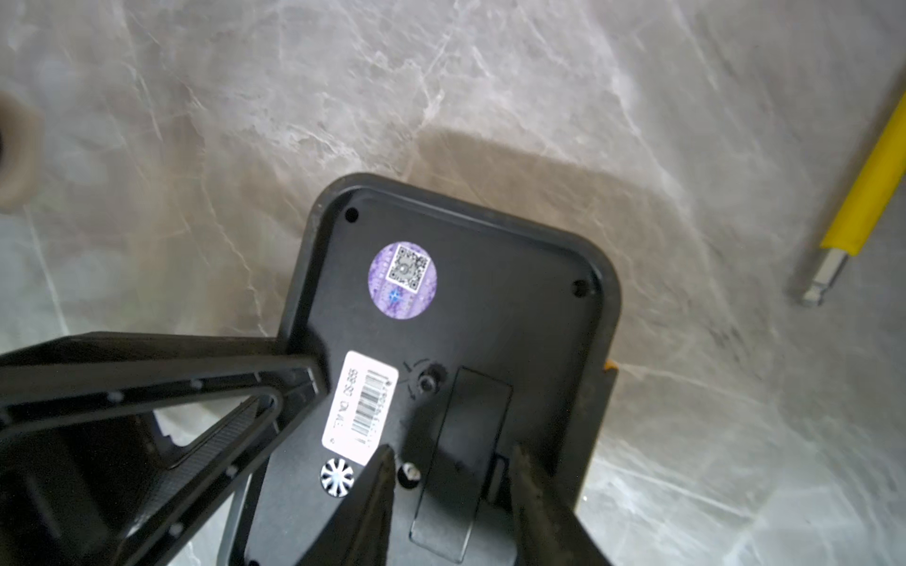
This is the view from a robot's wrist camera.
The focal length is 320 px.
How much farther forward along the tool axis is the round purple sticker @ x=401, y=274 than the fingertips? 1.4 in.
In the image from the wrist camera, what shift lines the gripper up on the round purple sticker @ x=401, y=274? 0.7 in left; 1.6 in up.
